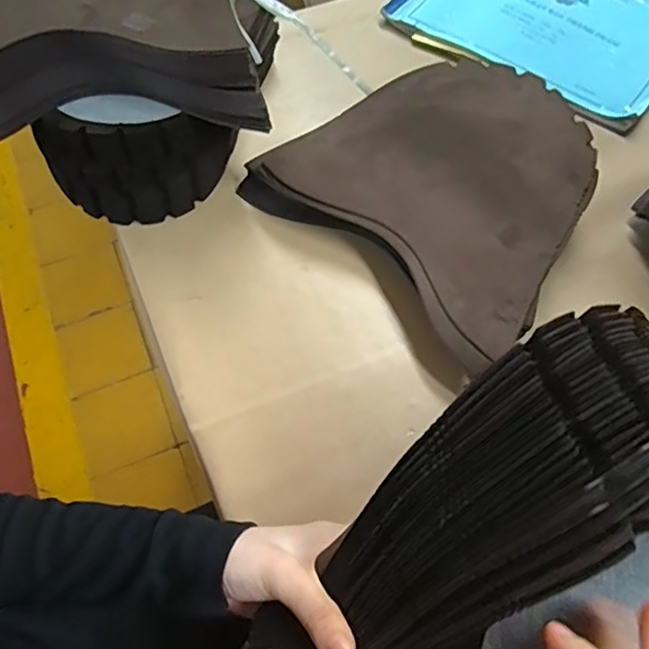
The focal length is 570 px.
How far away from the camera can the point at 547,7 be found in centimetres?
65.3

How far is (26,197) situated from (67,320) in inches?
14.49

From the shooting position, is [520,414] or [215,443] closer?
[520,414]

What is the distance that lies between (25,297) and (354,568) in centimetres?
130.1

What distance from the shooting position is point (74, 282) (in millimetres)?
1365

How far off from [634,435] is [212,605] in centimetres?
25.0

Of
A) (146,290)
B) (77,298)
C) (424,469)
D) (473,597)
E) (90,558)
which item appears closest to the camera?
(473,597)

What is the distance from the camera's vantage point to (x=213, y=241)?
1.702 ft

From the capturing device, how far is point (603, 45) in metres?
0.634

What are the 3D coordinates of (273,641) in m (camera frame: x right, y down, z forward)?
(-0.028, 0.175, 0.310)

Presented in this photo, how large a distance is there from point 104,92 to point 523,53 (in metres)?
0.427

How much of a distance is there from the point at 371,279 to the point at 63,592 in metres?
0.332

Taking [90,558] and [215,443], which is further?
[215,443]

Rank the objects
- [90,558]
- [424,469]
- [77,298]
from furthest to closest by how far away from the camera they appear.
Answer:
[77,298] → [90,558] → [424,469]

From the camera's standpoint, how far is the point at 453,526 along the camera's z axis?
26.1 centimetres

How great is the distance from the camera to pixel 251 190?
0.545 meters

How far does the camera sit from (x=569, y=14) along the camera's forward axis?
0.651m

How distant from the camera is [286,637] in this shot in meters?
0.309

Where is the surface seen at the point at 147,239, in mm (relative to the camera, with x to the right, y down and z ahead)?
(-162, -78, 520)

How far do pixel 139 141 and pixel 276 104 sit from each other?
0.603ft

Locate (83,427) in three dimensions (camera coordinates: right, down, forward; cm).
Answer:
(-52.0, 22.3, 120.7)

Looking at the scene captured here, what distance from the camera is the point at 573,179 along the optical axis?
0.487m

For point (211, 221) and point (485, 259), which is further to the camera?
point (211, 221)
